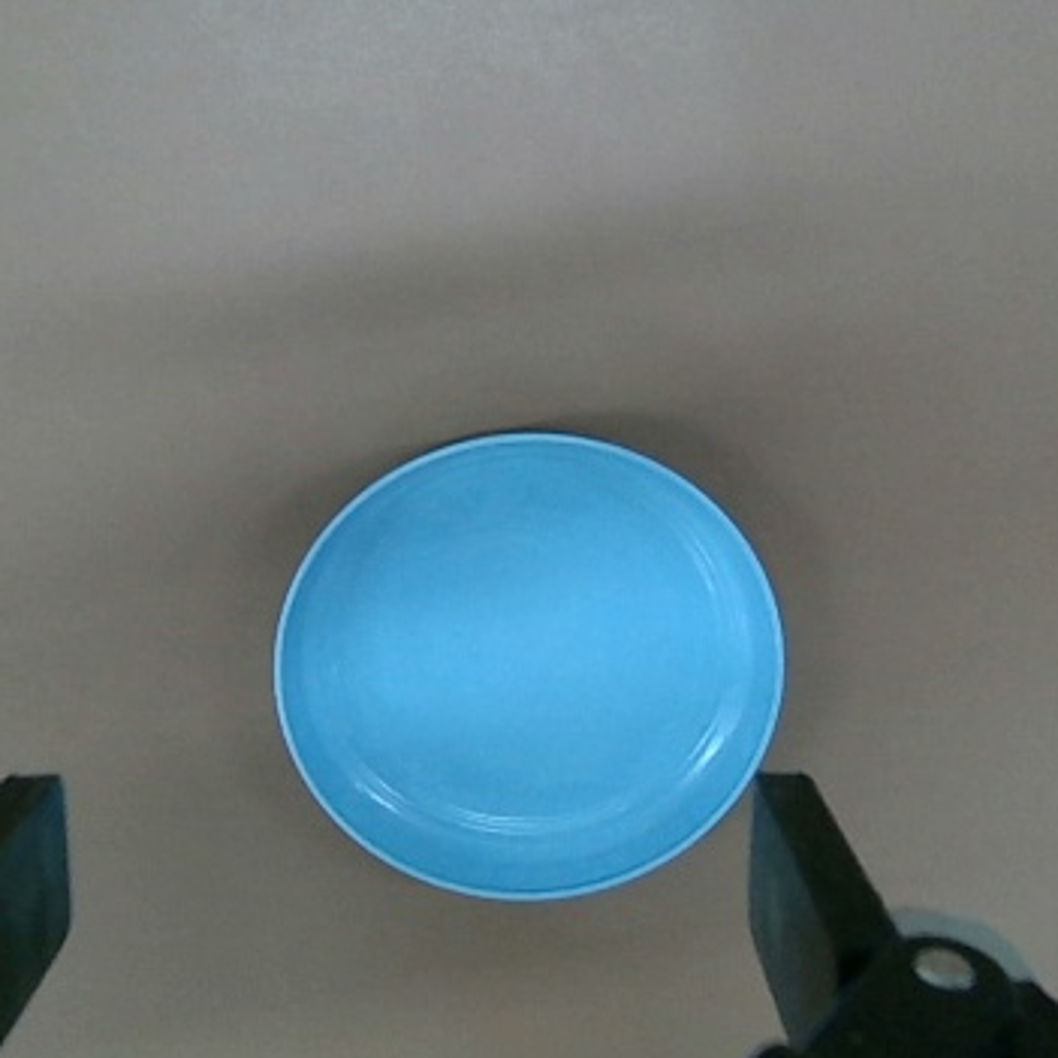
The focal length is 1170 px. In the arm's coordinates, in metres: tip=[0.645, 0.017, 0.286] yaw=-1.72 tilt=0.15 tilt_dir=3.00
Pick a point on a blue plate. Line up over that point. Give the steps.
Blue plate: pixel (532, 646)
Going straight down, the gripper lands at: (457, 338)
Offset right in the image ≈ 0.026 m
Offset up in the image ≈ -0.127 m
Image right, in the arm's axes = (cos(yaw), sin(yaw)) = (cos(-1.72), sin(-1.72)) = (-0.149, -0.989)
Image up, in the arm's axes = (-sin(yaw), cos(yaw)) = (0.989, -0.149)
Move = offset right × image right + offset up × image up = 0.026 × (-0.149, -0.989) + (-0.127) × (0.989, -0.149) = (-0.129, -0.007) m
New position = tip + move = (0.645, 0.017) + (-0.129, -0.007) = (0.516, 0.010) m
Distance to move = √((-0.129)² + (-0.007)²) = 0.129 m
Lined up already (within 0.02 m)? 0.129 ≥ 0.02, so no
